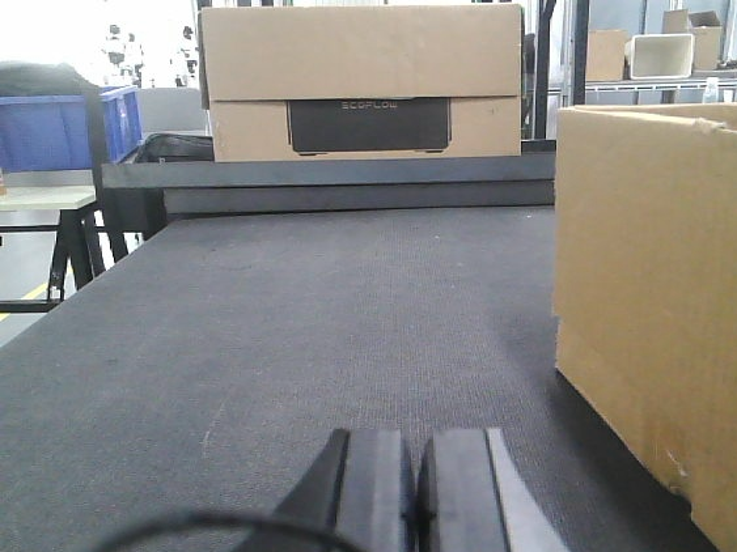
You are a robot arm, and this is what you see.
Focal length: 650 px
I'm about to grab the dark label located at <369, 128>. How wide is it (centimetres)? 7.7 centimetres.
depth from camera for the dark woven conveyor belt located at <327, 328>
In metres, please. 0.595 metres.
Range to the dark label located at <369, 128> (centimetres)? 104.4 centimetres.
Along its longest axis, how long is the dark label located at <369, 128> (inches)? 10.1 inches.
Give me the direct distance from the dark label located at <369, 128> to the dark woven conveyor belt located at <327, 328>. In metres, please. 0.536 metres.
